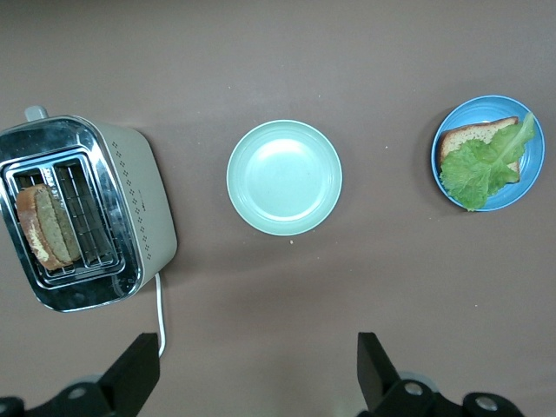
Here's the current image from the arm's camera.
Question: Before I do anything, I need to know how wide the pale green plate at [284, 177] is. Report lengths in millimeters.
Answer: 199 millimeters

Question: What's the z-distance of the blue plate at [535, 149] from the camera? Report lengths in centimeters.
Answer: 58.5 centimeters

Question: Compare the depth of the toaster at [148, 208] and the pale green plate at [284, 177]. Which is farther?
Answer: the pale green plate

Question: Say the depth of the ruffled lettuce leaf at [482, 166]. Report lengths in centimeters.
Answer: 55.9 centimeters

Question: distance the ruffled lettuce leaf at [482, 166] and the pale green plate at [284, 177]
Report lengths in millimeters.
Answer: 333 millimeters

